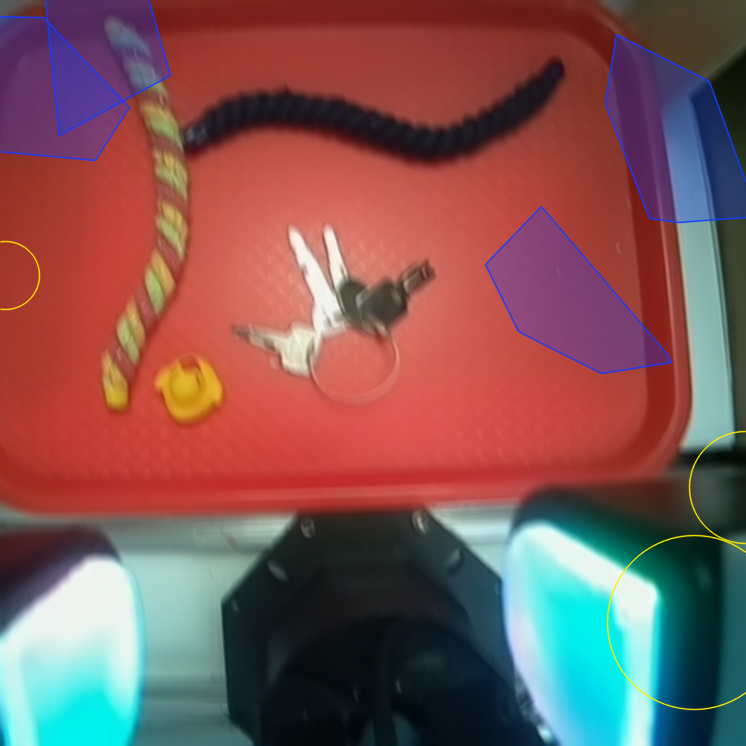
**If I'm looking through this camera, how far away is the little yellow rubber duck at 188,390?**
0.281m

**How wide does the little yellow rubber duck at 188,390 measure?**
0.033m

